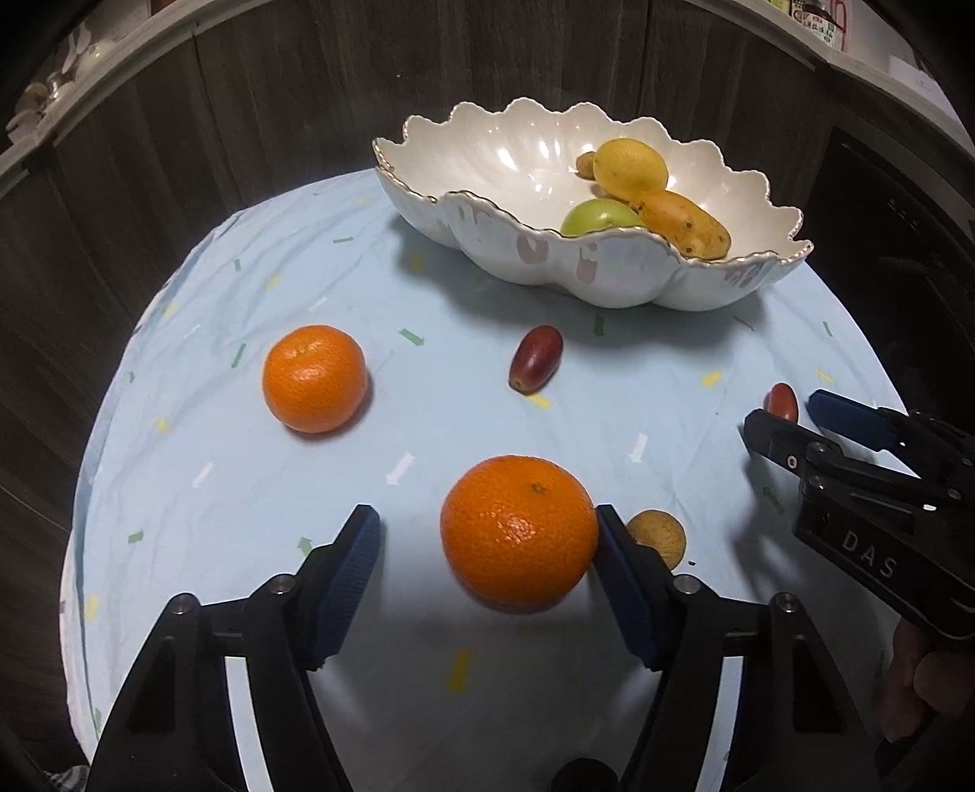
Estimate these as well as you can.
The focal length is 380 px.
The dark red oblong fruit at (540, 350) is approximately 2 cm in width.
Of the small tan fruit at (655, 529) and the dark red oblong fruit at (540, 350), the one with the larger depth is the dark red oblong fruit.
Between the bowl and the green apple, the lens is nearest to the green apple.
